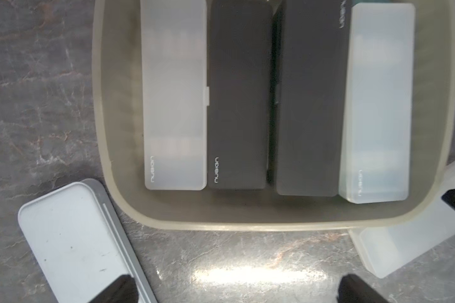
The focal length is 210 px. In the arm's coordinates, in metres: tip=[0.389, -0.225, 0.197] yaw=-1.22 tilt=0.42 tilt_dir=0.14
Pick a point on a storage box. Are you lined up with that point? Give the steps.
Storage box: pixel (207, 209)
Going straight down, the gripper lands at: (221, 206)
Gap right in the picture ≈ -0.016 m
Gap up in the picture ≈ -0.003 m
Picture right, in the arm's axes = (cos(yaw), sin(yaw)) = (cos(-1.22), sin(-1.22)) = (0.344, -0.939)
Picture up, in the arm's axes = (-sin(yaw), cos(yaw)) = (0.939, 0.344)
Move = gap right * picture right + gap up * picture up = -0.016 * (0.344, -0.939) + (-0.003) * (0.939, 0.344) = (-0.008, 0.014) m
Target = tip + move = (0.389, -0.225) + (-0.008, 0.014) = (0.381, -0.211) m
Length of the move = sqrt((-0.008)^2 + 0.014^2) = 0.016 m
Lined up (within 0.02 m)? 0.016 < 0.02, so yes
